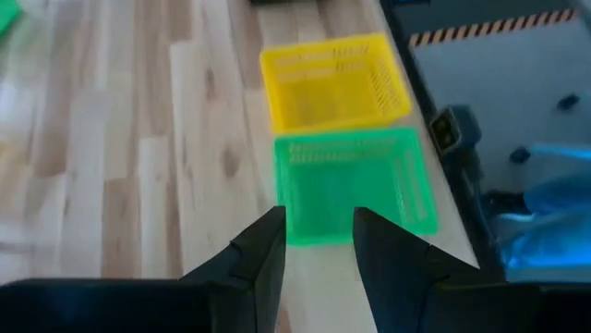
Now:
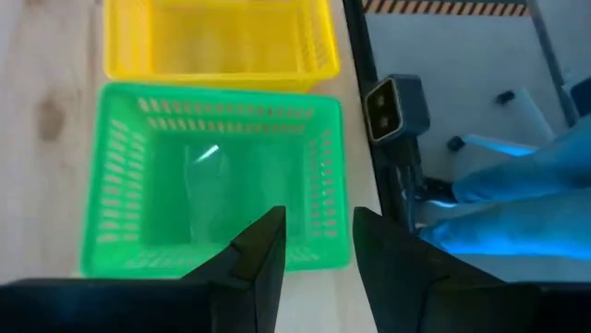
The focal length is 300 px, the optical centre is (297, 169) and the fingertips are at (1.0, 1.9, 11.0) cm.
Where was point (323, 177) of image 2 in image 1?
[409, 184]
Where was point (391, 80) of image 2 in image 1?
[448, 108]
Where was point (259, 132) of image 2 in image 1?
[359, 157]
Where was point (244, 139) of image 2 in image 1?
[350, 162]
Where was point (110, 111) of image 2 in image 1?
[278, 153]
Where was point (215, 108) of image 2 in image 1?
[331, 145]
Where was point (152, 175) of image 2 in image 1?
[296, 192]
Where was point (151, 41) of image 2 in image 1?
[279, 107]
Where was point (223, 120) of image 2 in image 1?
[336, 152]
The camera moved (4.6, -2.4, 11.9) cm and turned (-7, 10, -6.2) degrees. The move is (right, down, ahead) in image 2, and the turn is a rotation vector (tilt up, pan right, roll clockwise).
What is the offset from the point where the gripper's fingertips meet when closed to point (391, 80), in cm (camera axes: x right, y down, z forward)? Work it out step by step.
Same point in image 1: (448, 108)
Lens distortion: small
Corrected for the turn = (448, 108) rotated by (7, -10, 6.2) degrees = (398, 88)
Shift in y = 88 - 80 = 8 px, too small to triangulate
Depth by eye: about 23.0 cm
Right of the camera = (x - centre x) * depth / focal length = (391 - 297) * 23.0 / 300 = 7.2 cm
Down from the camera = (y - centre y) * depth / focal length = (80 - 169) * 23.0 / 300 = -6.8 cm
From the fingertips = (right, down, depth) - fingertips = (7.2, -6.8, 23.0) - (1.0, 1.9, 11.0) = (6.2, -8.7, 12.0) cm
Between the fingers? no
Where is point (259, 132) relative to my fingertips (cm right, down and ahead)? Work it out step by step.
Same point in image 1: (359, 157)
Lens distortion: small
Corrected for the turn = (359, 157) rotated by (7, -10, 6.2) degrees = (309, 124)
Shift in x = 309 - 259 = 50 px
Pixels from centre = 309 - 297 = 12 px
Depth = (focal length * move right - pixels from centre * move ahead) / shift = (300 * 4.6 - 12 * 11.9) / 50 = (1380 - 142.8) / 50 = 1237.2 / 50 = 24.7 cm
Right of the camera = (x - centre x) * depth / focal length = (259 - 297) * 24.7 / 300 = -3.1 cm
Down from the camera = (y - centre y) * depth / focal length = (132 - 169) * 24.7 / 300 = -3.0 cm
From the fingertips = (right, down, depth) - fingertips = (-3.1, -3.0, 24.7) - (1.0, 1.9, 11.0) = (-4.1, -4.9, 13.7) cm
Between the fingers? no
